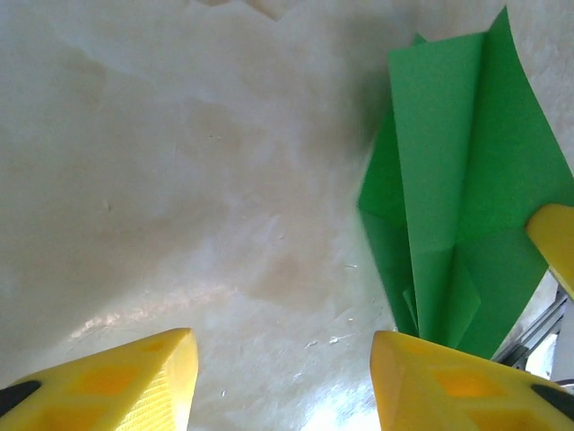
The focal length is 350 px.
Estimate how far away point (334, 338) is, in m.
0.18
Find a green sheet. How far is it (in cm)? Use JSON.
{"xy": [467, 161], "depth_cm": 15.9}
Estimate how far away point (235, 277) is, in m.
0.14
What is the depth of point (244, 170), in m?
0.13
